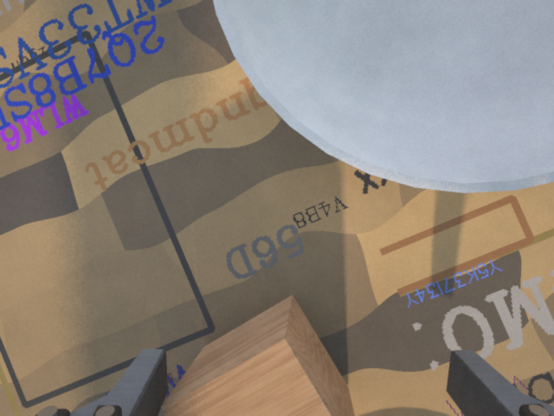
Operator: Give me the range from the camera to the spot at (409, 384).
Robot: 147 millimetres
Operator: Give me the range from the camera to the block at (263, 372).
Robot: 105 millimetres
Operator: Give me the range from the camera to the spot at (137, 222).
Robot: 158 millimetres
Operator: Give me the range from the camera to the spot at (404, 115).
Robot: 137 millimetres
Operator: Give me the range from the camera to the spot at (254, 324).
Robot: 140 millimetres
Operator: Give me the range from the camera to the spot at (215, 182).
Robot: 154 millimetres
